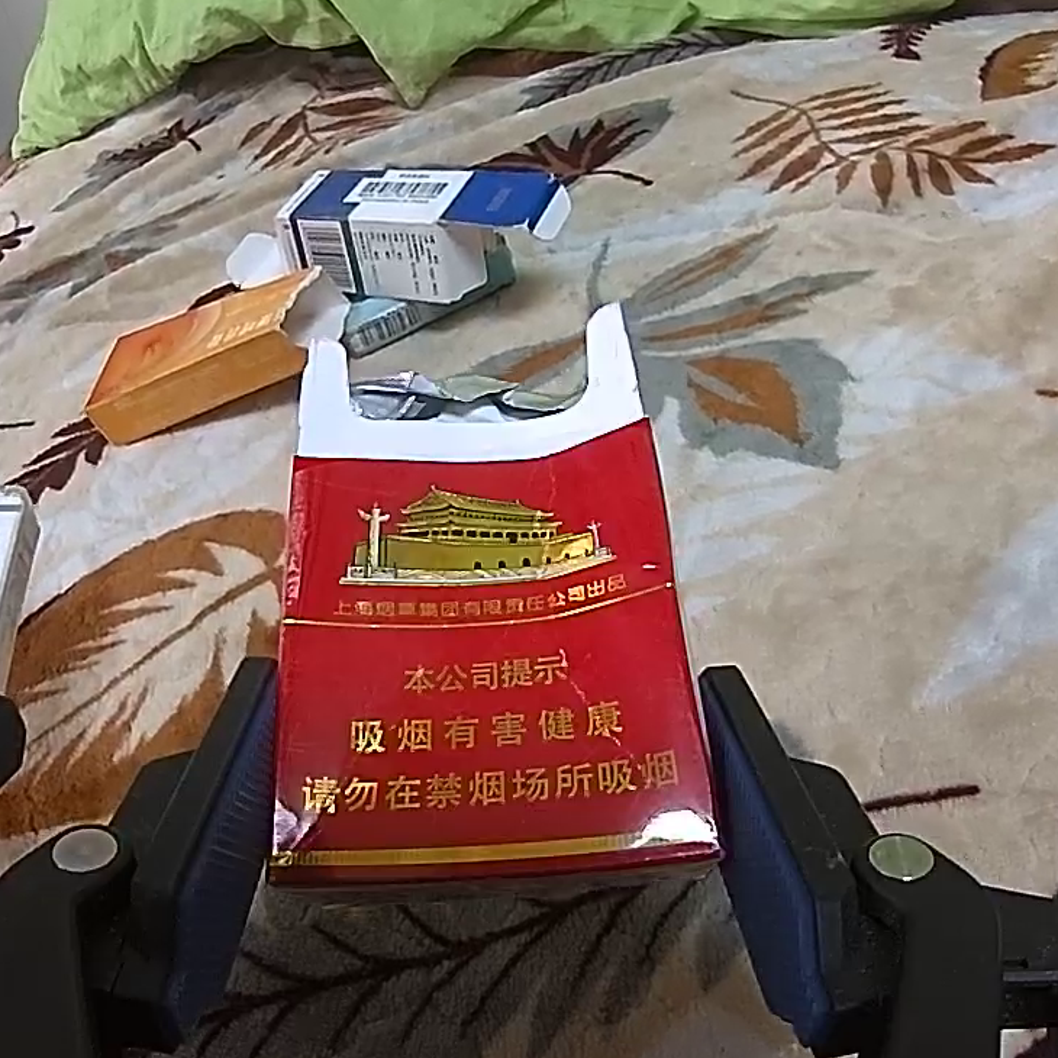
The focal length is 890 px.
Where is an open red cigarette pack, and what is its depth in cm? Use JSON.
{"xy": [486, 661], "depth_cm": 11.2}
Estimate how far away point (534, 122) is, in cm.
48.2
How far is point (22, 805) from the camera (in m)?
0.21
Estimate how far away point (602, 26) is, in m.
0.56
